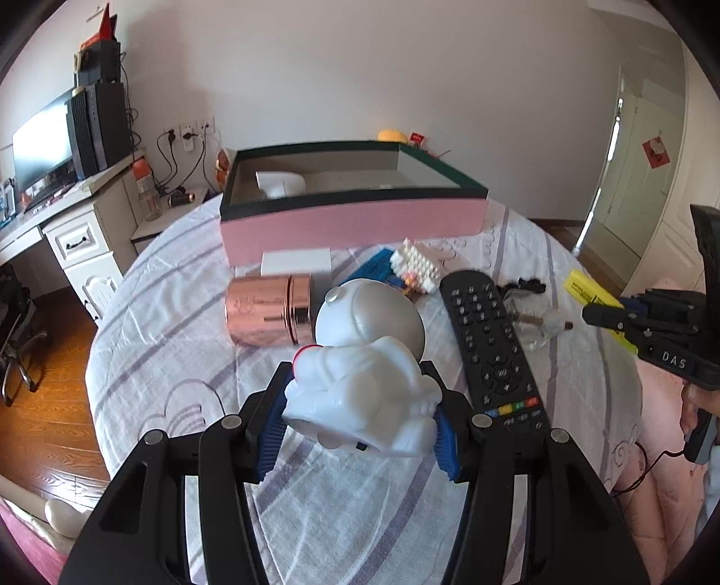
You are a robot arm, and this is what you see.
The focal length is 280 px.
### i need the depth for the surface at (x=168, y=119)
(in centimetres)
84.8cm

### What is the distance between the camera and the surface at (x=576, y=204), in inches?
80.9in

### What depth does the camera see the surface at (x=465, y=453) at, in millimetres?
64mm

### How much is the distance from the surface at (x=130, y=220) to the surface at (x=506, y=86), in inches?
84.0in

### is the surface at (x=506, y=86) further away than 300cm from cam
nope

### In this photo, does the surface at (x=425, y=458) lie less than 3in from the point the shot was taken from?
nope

